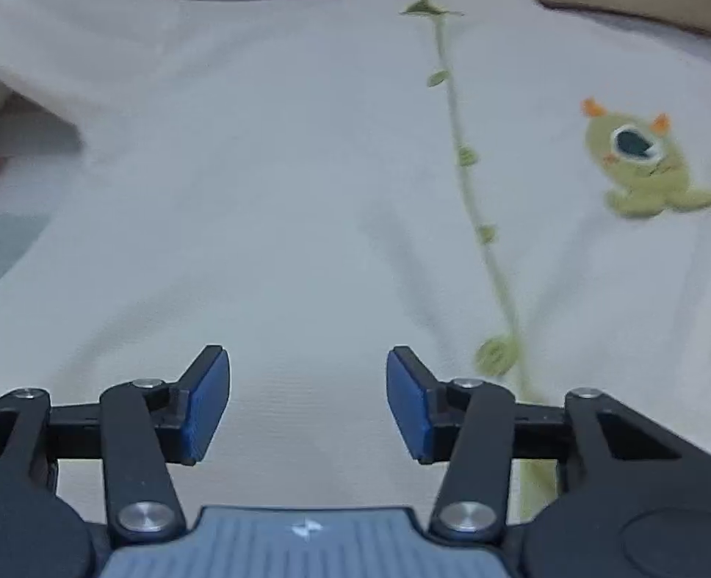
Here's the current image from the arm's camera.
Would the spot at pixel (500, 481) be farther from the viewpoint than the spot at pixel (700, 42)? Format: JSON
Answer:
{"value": false}
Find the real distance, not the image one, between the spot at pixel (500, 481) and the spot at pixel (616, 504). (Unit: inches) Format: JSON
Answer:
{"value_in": 0.7}
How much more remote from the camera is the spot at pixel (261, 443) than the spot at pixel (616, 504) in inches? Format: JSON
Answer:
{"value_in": 6.5}
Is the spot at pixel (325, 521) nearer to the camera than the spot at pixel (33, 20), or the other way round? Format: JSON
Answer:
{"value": "spot at pixel (325, 521)"}
